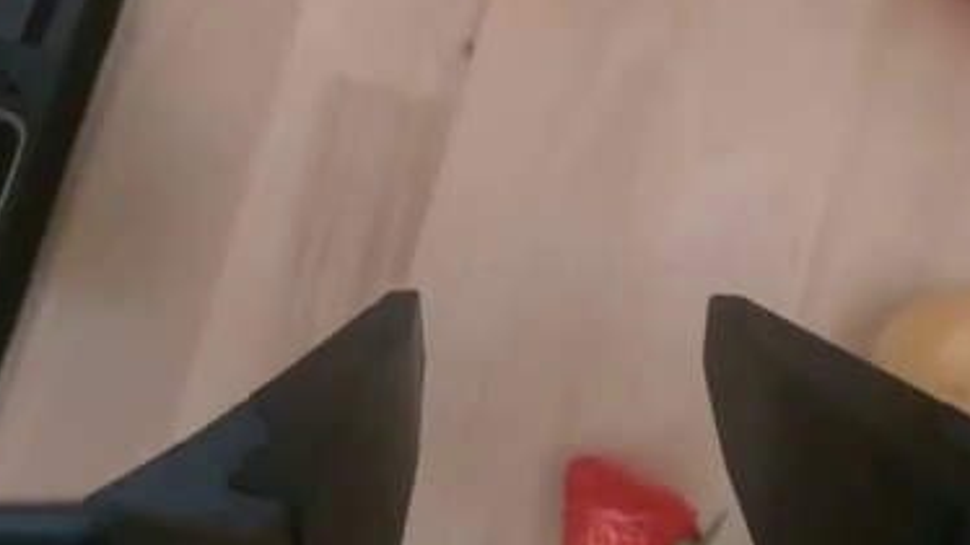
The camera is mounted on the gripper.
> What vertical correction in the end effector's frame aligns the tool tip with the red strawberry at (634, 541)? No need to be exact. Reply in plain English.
Move 7cm down.
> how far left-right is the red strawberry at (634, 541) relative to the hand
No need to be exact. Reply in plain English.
2cm right, roughly.
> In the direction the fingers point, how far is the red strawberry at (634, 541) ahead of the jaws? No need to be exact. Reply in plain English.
Roughly 4cm ahead of the tips.
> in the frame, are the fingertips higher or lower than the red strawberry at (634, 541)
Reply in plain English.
The fingertips are higher in the frame.
